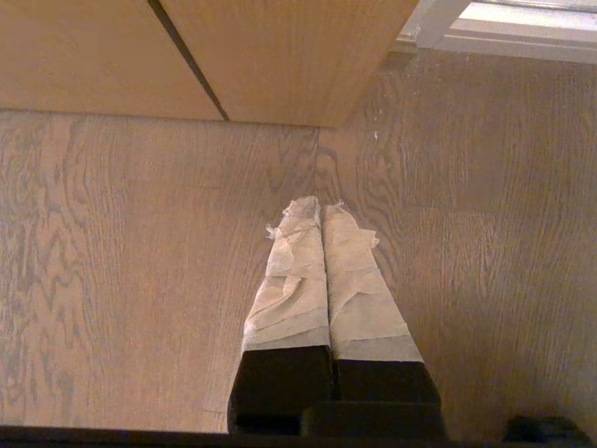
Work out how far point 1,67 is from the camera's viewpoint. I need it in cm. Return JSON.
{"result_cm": 36.8}
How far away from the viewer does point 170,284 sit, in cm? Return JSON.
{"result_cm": 57.2}
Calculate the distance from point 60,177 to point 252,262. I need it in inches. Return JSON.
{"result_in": 11.9}
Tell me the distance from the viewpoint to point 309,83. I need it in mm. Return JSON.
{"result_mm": 377}
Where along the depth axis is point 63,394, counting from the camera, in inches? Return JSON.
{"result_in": 22.5}
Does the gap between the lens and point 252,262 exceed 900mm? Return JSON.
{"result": false}
